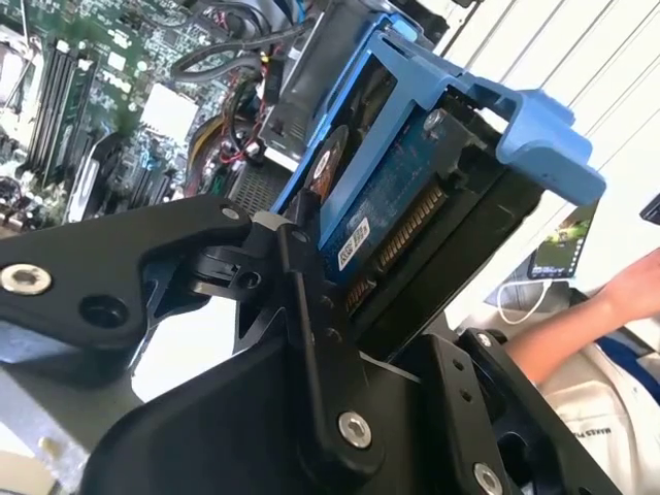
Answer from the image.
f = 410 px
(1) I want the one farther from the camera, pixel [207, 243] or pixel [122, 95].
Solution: pixel [122, 95]
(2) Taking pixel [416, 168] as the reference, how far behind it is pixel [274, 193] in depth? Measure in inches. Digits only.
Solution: 10.7
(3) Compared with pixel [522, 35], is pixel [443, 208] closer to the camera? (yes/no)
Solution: Yes.
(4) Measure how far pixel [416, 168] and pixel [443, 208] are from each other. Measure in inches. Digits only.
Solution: 0.6
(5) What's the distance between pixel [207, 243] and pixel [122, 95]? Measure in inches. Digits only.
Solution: 15.0
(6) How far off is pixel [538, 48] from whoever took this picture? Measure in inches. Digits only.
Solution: 15.7
